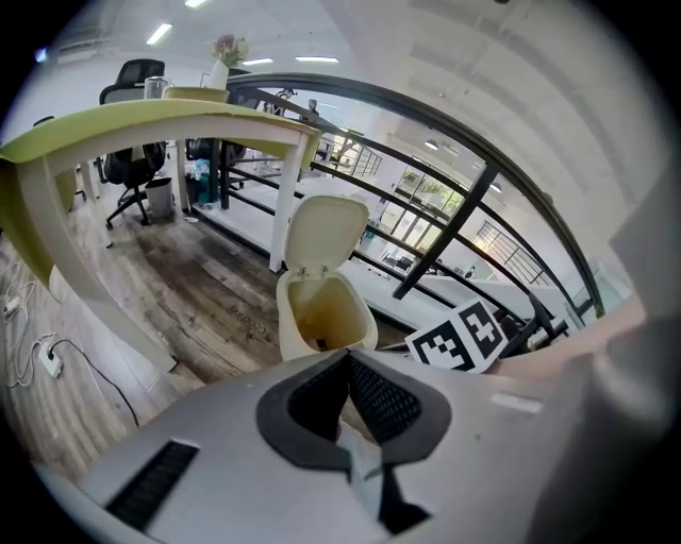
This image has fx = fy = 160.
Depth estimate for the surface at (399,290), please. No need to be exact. 93 centimetres, roughly.
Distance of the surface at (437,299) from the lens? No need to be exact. Somewhere near 88 centimetres.
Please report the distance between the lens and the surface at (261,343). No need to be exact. 61 centimetres.
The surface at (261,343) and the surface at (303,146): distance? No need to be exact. About 82 centimetres.
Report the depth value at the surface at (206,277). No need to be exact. About 72 centimetres.
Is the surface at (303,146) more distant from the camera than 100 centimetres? No
